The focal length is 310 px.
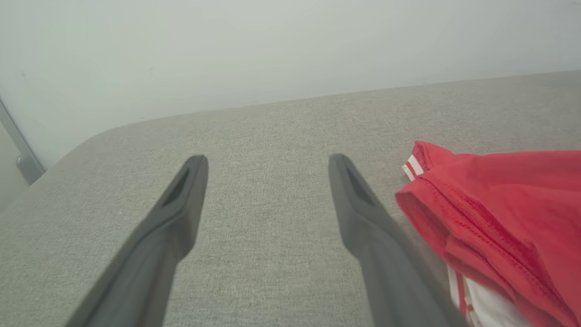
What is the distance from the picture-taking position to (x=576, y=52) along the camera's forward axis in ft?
1.99

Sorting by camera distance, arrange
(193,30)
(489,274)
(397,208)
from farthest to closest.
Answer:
(193,30)
(397,208)
(489,274)

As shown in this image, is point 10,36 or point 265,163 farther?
point 10,36

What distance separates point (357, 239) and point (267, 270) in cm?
16.5

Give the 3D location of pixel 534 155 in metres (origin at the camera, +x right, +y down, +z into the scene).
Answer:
(0.174, -0.006, 0.218)

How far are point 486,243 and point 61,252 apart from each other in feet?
1.12

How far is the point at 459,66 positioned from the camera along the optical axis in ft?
2.06

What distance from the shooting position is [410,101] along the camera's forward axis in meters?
0.42

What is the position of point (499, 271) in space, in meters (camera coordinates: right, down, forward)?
(0.113, 0.058, 0.168)

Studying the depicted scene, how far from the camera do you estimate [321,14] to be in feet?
1.89

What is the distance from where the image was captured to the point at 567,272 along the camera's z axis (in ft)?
0.55

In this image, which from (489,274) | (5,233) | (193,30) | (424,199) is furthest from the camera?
(193,30)

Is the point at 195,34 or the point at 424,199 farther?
the point at 195,34

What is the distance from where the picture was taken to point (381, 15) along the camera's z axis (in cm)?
57.5

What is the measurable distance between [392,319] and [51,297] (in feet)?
0.94

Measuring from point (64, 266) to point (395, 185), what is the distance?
304mm

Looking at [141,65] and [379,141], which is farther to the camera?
[141,65]

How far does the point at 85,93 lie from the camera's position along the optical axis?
68.7cm

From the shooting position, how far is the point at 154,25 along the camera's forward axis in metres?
0.59

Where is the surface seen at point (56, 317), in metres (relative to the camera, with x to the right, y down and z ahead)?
(-0.177, 0.117, 0.225)

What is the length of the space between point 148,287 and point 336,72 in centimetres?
63.0

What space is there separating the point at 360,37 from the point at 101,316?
0.64 meters

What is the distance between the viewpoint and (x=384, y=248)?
73 mm
